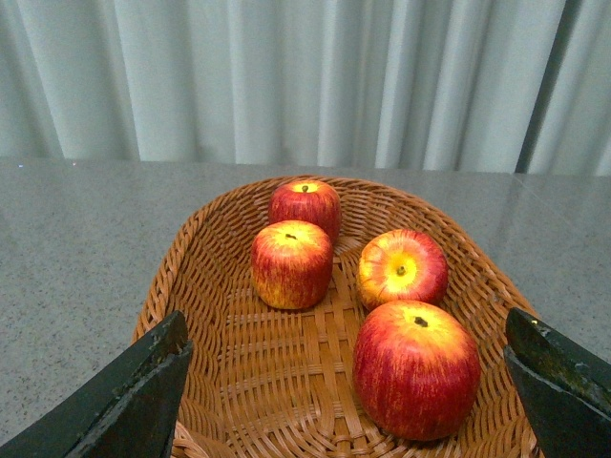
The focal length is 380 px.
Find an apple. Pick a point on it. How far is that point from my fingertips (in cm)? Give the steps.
Where the fingertips would meet: at (338, 314), depth ≈ 10.2 cm
Apple: at (416, 371), depth ≈ 18.7 cm
Ahead = object depth - fingertip depth = 18.7 - 10.2 = 8.5 cm
Right of the fingertips ≈ 4.6 cm
Down from the fingertips ≈ 4.6 cm
Straight-line distance = sqrt(ahead^2 + right^2 + down^2) = sqrt(8.5^2 + 4.6^2 + 4.6^2) = 10.7 cm
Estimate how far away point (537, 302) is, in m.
0.35
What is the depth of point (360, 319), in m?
0.30
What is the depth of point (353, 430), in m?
0.22
